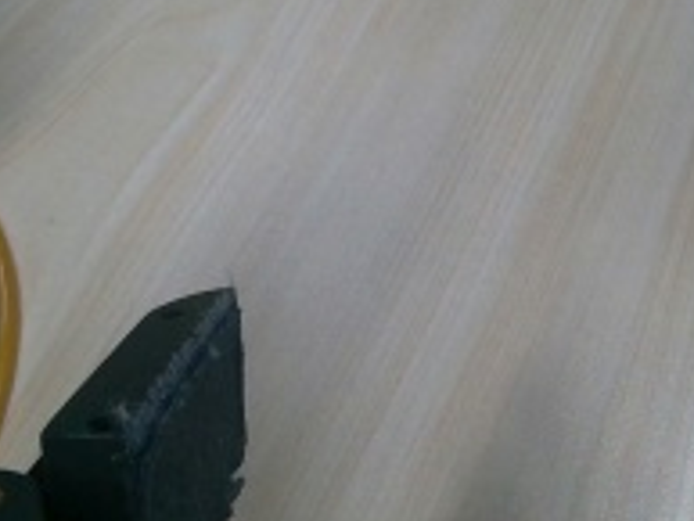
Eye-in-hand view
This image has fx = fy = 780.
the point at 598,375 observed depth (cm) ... 16.2
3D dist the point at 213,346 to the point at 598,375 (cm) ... 10.1
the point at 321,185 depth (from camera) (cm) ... 19.3
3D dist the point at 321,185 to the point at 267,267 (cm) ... 2.6
